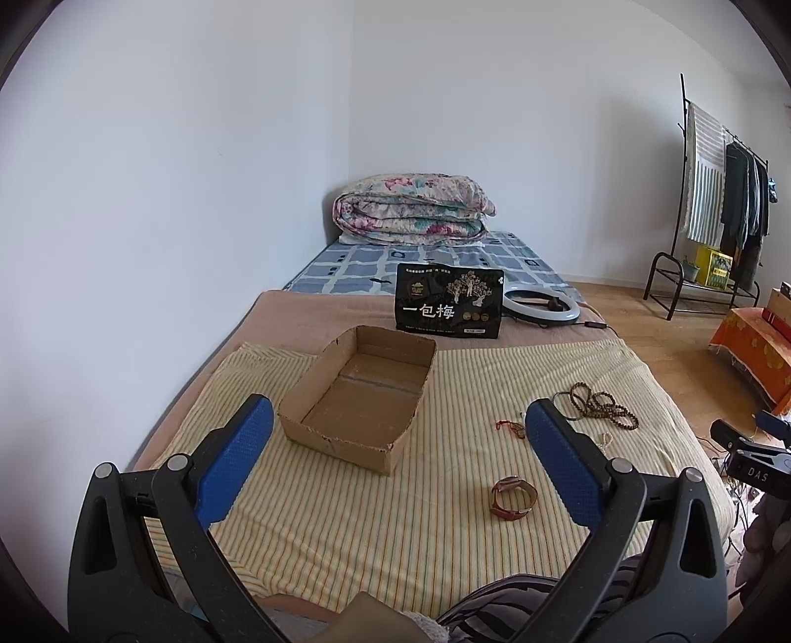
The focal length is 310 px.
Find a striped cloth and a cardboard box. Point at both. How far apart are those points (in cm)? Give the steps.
Striped cloth: at (317, 528), depth ≈ 28.1 cm
Cardboard box: at (352, 407), depth ≈ 46.2 cm
Gap in the image plane ≈ 10.4 cm
Depth gap = 46.2 − 28.1 = 18.1 cm
Distance = √(gap in the image plane² + depth gap²) = √(10.4² + 18.1²) = 20.9 cm
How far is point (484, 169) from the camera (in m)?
1.638
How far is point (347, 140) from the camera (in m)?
1.597
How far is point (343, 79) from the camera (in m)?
1.324
